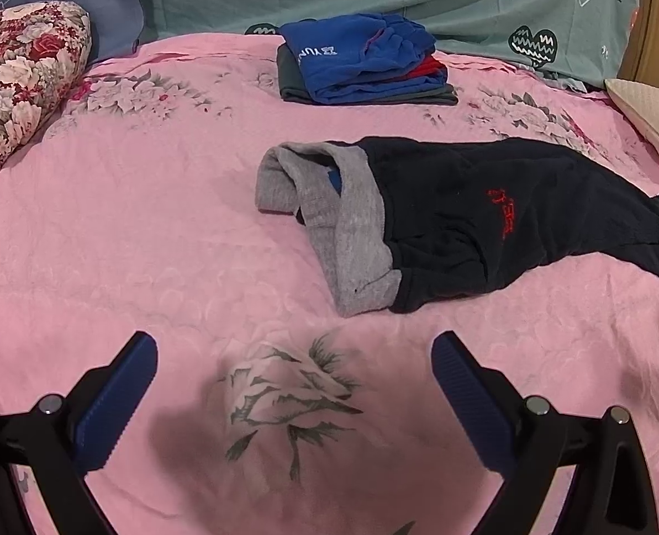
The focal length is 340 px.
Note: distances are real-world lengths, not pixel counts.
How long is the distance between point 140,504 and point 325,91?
0.43m

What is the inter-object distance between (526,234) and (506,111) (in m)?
0.33

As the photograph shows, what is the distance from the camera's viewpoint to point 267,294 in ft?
0.72

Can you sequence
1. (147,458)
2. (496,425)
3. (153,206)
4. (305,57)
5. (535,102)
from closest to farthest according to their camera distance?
1. (496,425)
2. (147,458)
3. (153,206)
4. (305,57)
5. (535,102)

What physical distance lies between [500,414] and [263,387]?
133 mm

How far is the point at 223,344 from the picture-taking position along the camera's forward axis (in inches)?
7.54

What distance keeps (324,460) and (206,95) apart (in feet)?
1.47

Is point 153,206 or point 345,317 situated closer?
point 345,317

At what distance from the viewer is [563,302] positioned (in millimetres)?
227

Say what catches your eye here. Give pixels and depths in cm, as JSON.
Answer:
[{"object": "pink bedspread", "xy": [126, 273], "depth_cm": 21.9}]

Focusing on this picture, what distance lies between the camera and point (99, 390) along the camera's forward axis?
0.230 feet

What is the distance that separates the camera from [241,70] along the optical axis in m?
0.45

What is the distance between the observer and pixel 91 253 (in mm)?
226

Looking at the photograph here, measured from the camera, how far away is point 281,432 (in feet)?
0.52

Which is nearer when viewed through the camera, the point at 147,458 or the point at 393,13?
the point at 147,458

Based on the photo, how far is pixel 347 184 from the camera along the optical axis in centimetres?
23.0

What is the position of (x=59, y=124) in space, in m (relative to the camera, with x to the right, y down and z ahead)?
(-0.397, -0.206, 0.352)

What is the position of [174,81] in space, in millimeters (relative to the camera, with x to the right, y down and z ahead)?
(-236, -287, 430)
